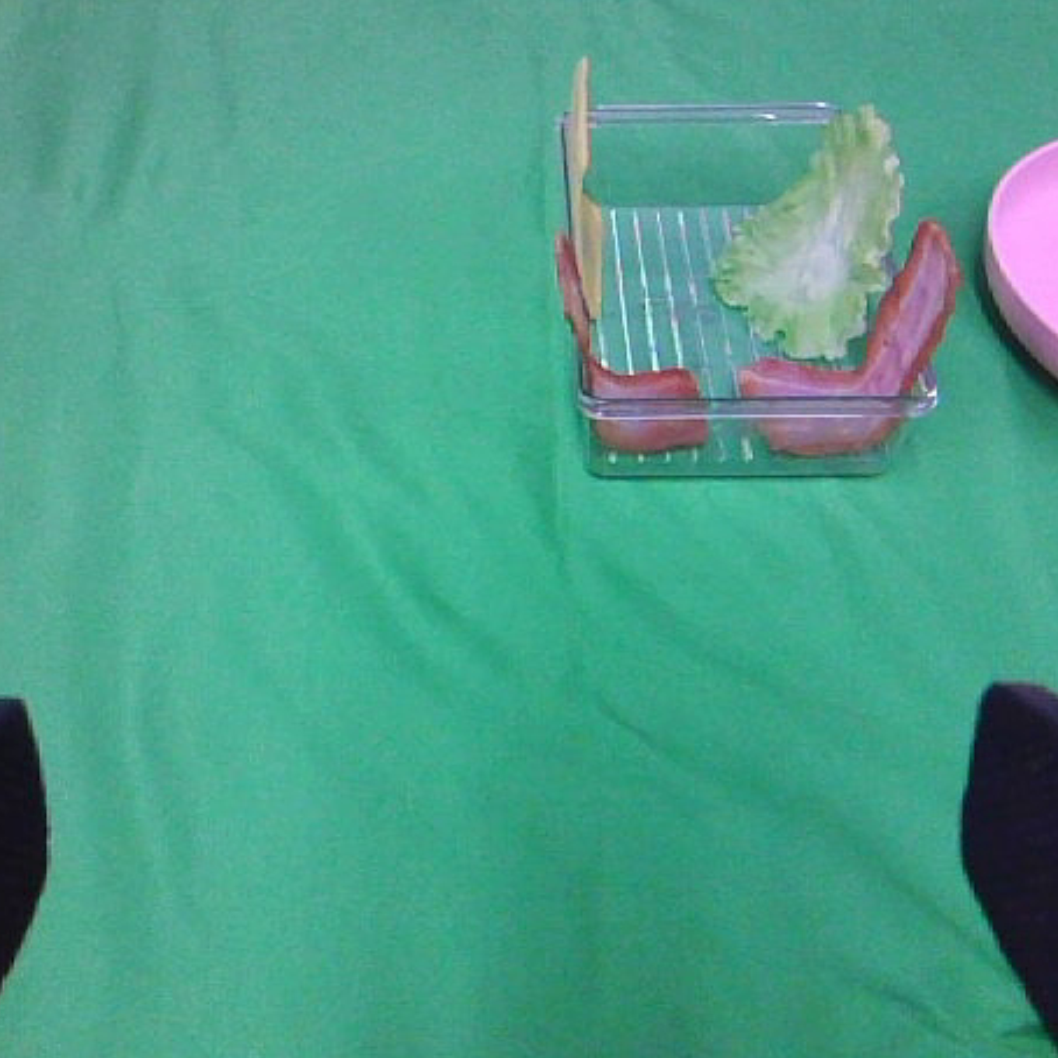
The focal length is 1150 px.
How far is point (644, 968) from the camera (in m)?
0.34
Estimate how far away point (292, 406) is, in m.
0.48
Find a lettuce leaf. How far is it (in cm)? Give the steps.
Location: (816, 241)
Opposite edges: (753, 329), (900, 170)
Size in the image = sqrt((900 - 753)**2 + (329 - 170)**2) = 217 px
Physical size ~ 8.9 cm
Distance = focal length * physical size / size in the image = 1150 * 8.9 / 217 = 47.2 cm
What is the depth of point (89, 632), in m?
0.41
